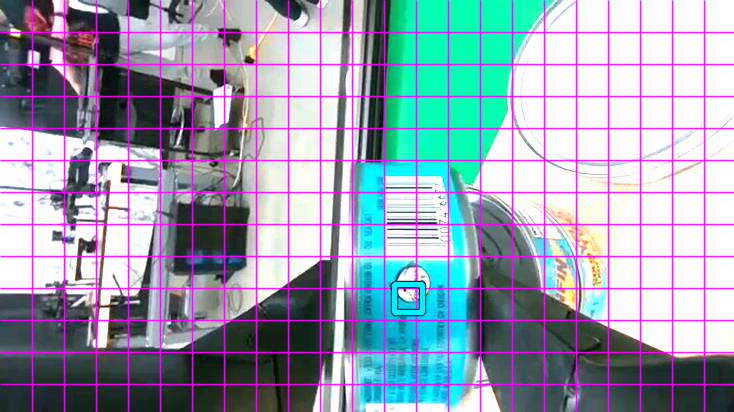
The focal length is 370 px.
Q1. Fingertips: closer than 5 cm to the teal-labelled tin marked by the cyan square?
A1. Yes

